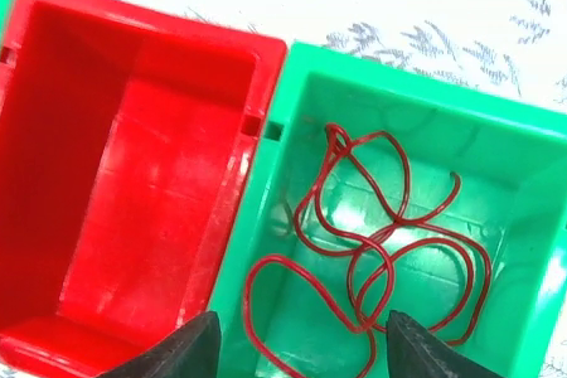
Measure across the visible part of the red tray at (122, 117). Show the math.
True span ~ 17.5 cm
Edges: (43, 376), (154, 13)
Span in pixels = sqrt((154 - 43)**2 + (376 - 13)**2) = 380 px
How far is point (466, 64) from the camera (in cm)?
25.1
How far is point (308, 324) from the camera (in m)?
0.258
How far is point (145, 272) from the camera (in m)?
0.274
